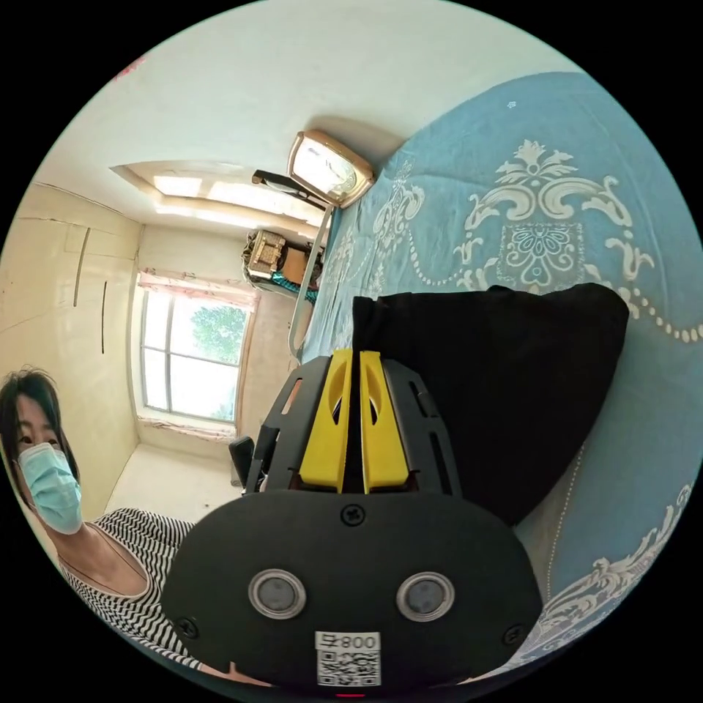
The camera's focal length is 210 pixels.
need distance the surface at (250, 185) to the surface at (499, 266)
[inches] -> It comes to 66.3 in.
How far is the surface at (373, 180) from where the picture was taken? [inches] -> Around 24.9 in.
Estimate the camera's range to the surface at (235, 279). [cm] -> Around 251.8 cm.
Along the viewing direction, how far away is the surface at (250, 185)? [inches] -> 41.6 in, roughly.
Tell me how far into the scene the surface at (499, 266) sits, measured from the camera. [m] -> Maybe 0.220 m.
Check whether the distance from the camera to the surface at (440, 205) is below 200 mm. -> Nope.
